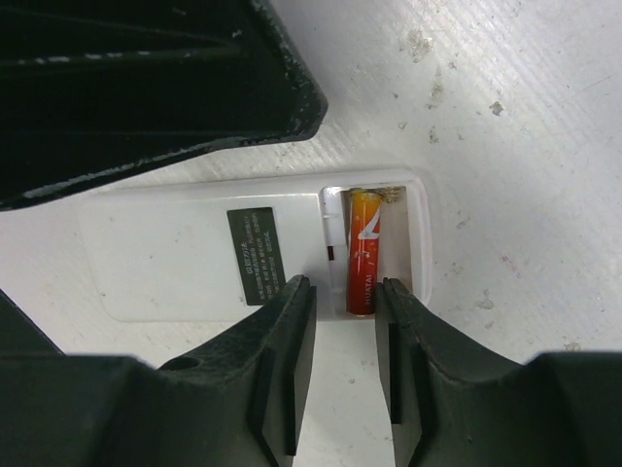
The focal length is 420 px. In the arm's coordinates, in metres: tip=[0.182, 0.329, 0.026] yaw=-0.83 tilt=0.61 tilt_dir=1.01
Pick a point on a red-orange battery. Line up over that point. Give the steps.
Red-orange battery: pixel (363, 247)
Going straight down, the gripper lands at: (345, 284)
Error right in the picture ≈ 0.006 m
Error up in the picture ≈ 0.014 m
Picture right, in the arm's axes = (cos(yaw), sin(yaw)) = (cos(-0.83), sin(-0.83)) = (0.675, -0.738)
Picture up, in the arm's axes = (-sin(yaw), cos(yaw)) = (0.738, 0.675)
Move = error right × picture right + error up × picture up = 0.006 × (0.675, -0.738) + 0.014 × (0.738, 0.675) = (0.014, 0.005) m
Goal = tip + move = (0.182, 0.329) + (0.014, 0.005) = (0.196, 0.334) m
Distance to move = √(0.014² + 0.005²) = 0.015 m
Lined up to begin with (within 0.02 m)? 0.015 < 0.02, so yes
